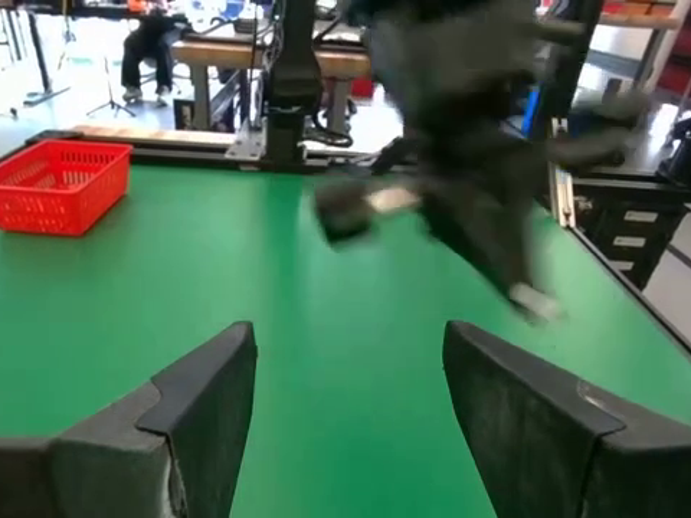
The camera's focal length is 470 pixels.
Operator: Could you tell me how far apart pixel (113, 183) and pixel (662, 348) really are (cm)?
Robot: roughly 57 cm
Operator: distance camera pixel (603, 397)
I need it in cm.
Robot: roughly 7 cm
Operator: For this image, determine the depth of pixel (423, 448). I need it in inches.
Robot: roughly 11 in
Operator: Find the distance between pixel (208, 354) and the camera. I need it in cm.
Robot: roughly 8 cm
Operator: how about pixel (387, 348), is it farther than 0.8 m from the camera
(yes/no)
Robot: no
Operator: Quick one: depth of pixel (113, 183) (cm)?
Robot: roughly 52 cm
